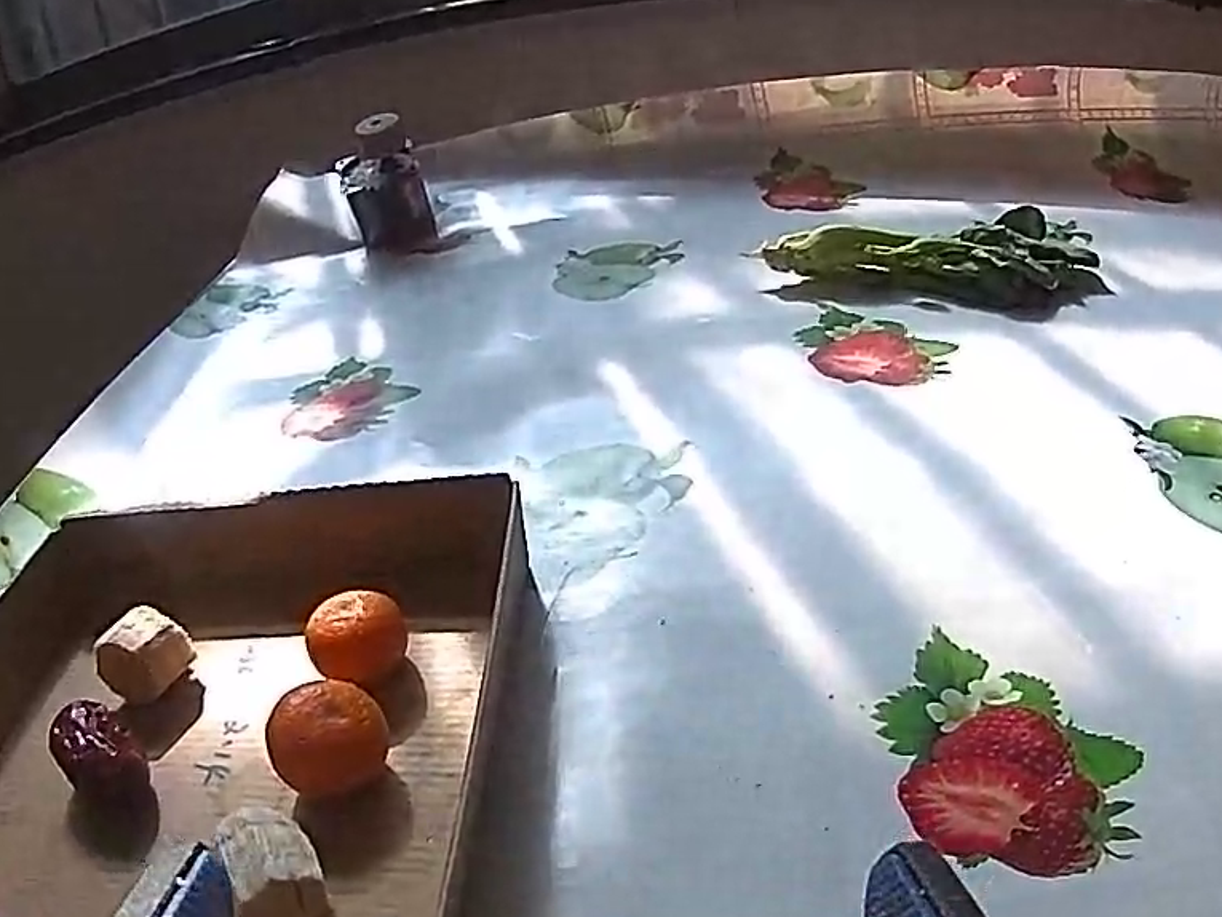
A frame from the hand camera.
In normalised coordinates running from -1 at the left edge to +1 at the right edge, is the small orange located at (328, 738)'s horizontal coordinate negative or positive?
Answer:
negative
Would turning the camera right swing it away from or toward the small orange located at (328, 738)?
Answer:
away from
